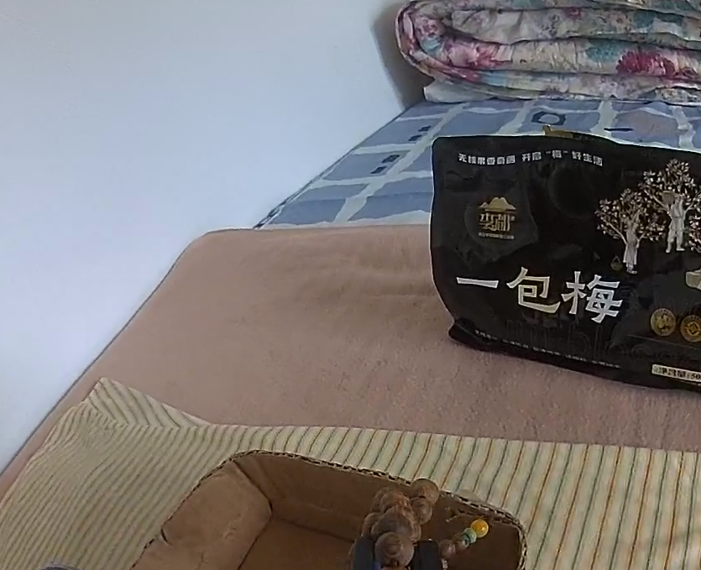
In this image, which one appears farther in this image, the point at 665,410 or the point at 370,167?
the point at 370,167

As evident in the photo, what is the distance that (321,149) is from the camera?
35.58 inches

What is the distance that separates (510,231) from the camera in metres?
0.324

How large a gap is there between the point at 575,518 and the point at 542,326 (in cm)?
13.2

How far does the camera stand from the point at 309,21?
0.850 meters

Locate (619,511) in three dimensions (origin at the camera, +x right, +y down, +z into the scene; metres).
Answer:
(0.142, 0.112, 0.225)

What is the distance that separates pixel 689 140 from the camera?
67.0 centimetres

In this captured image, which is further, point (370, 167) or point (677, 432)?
point (370, 167)

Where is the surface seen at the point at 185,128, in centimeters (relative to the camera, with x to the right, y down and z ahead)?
(-21.9, -22.0, 65.5)

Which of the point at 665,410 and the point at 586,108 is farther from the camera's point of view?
the point at 586,108

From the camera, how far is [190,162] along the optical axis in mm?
667

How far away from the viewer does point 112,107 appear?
556 mm

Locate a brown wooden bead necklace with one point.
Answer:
(394,549)

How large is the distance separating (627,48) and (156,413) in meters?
1.003

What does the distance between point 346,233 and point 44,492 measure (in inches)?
16.09

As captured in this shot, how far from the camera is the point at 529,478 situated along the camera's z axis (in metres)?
0.261

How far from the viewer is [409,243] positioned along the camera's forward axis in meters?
0.523

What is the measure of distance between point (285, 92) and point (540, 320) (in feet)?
2.099
